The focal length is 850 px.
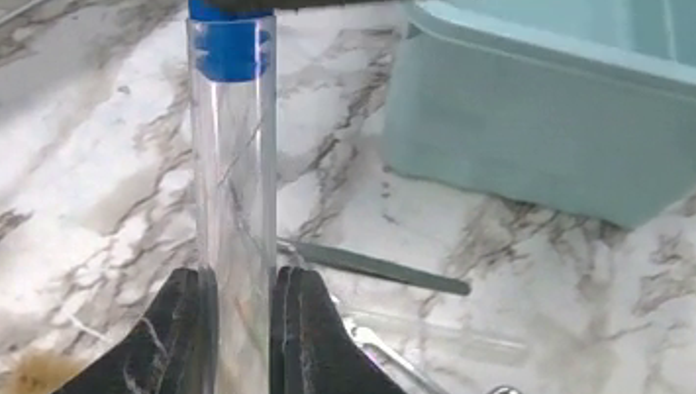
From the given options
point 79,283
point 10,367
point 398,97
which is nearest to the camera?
point 10,367

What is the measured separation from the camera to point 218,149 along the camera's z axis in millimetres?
124

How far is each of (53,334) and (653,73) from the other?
1.012 feet

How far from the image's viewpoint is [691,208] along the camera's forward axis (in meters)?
0.546

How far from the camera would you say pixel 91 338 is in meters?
0.414

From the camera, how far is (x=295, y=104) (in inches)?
20.81

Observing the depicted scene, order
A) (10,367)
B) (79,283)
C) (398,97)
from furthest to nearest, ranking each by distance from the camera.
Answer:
1. (398,97)
2. (79,283)
3. (10,367)

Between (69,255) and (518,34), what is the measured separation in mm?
250

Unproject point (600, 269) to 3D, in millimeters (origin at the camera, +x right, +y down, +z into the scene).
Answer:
(145, 42, 505)

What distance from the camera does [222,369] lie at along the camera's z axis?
135 mm

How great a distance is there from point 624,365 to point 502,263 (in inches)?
3.30

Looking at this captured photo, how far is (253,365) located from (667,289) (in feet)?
1.379

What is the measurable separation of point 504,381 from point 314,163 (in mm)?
164

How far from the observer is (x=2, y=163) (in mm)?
461

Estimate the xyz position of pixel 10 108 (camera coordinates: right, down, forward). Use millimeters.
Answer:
(-198, -52, 483)

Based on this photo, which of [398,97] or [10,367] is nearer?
[10,367]

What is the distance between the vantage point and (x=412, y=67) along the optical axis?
0.431 metres

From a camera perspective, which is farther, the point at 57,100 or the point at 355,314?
the point at 57,100

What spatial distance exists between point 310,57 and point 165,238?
0.167m

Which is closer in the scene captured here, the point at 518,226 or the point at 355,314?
the point at 355,314

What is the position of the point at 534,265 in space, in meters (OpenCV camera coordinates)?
(0.105, 0.039, 0.496)

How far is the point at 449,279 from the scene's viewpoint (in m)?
0.478

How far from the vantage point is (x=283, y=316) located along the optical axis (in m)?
0.119
